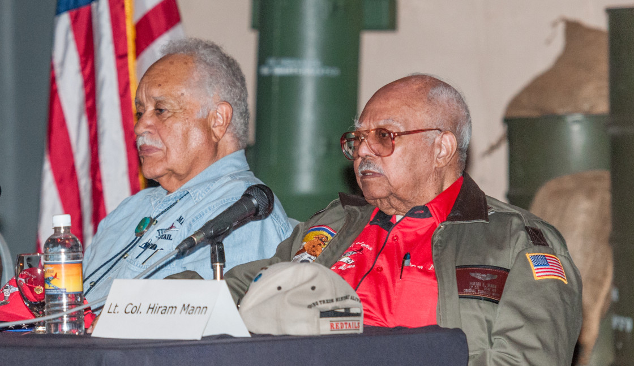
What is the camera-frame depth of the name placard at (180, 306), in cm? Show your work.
Opposite edges: (91, 334), (249, 333)
Actual size parallel to the image plane ~ 27.0 cm
Size in the image = sqrt((249 - 91)**2 + (334 - 333)**2) = 158 px
Focal length ~ 2050 px
Depth = focal length * actual size / size in the image = 2050 * 27.0 / 158 = 350.3 cm
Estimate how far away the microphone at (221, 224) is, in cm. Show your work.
Opposite edges: (182, 255), (267, 186)
Actual size parallel to the image plane ~ 20.4 cm
Size in the image = sqrt((267 - 182)**2 + (255 - 186)**2) = 109 px
Depth = focal length * actual size / size in the image = 2050 * 20.4 / 109 = 383.7 cm
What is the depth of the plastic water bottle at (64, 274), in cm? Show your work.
Opposite edges: (61, 214), (65, 333)
Actual size parallel to the image plane ~ 21.7 cm
Size in the image = sqrt((65 - 61)**2 + (333 - 214)**2) = 119 px
Depth = focal length * actual size / size in the image = 2050 * 21.7 / 119 = 373.8 cm
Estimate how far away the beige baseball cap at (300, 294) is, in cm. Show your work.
Opposite edges: (238, 308), (363, 308)
Actual size parallel to the image plane ~ 21.6 cm
Size in the image = 363 - 238 = 125 px
Depth = focal length * actual size / size in the image = 2050 * 21.6 / 125 = 354.2 cm
